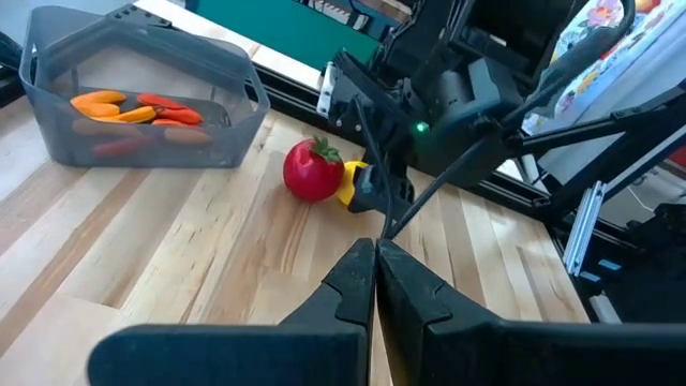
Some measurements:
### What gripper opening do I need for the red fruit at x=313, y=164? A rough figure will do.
Maybe 7 cm.

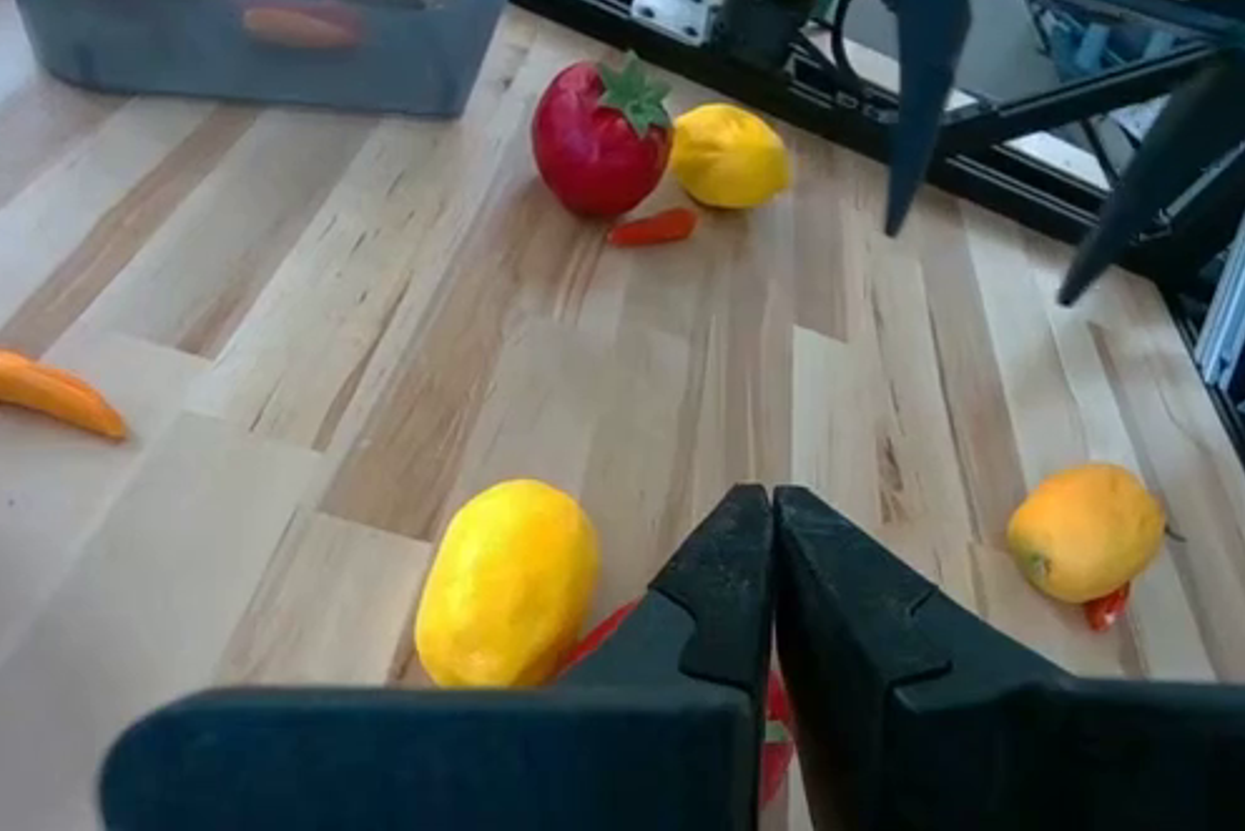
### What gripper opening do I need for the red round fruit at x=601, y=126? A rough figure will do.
Maybe 6 cm.

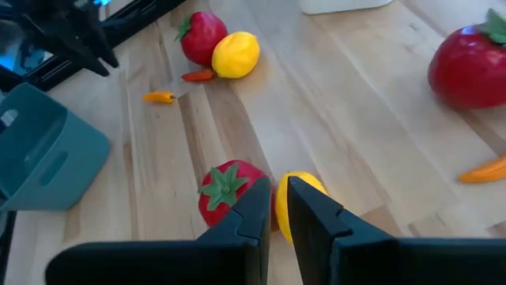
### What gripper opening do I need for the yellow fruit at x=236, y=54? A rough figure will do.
Maybe 6 cm.

